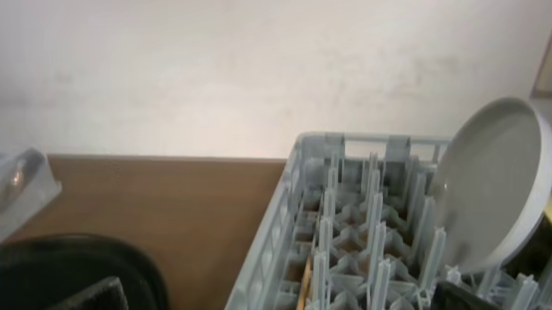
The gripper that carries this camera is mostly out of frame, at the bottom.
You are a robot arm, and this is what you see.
- the dishwasher rack at (346, 232) separation from fingertips: 35 cm
